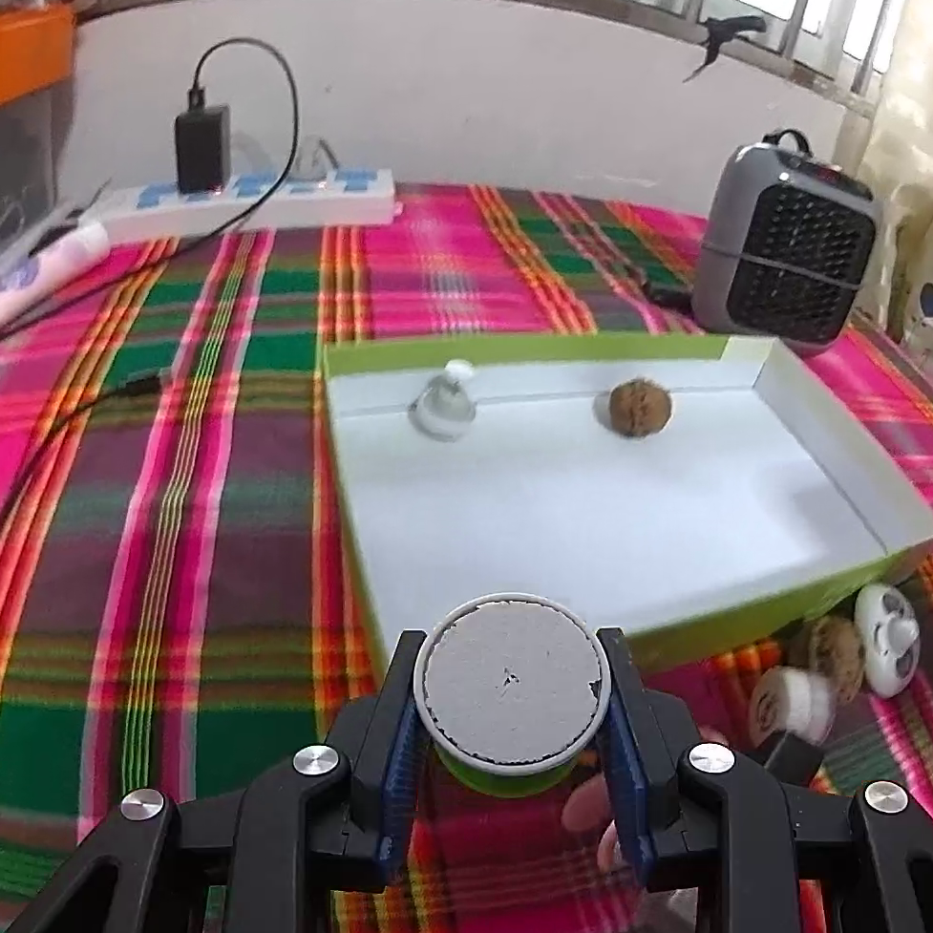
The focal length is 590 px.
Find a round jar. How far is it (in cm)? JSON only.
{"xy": [507, 692], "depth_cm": 9.6}
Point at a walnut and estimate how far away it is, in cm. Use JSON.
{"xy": [639, 413], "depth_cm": 25.1}
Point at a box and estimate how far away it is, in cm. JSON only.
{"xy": [605, 517], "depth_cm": 22.8}
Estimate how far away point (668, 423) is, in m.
0.278
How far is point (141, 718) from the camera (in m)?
0.141
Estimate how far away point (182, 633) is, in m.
0.163
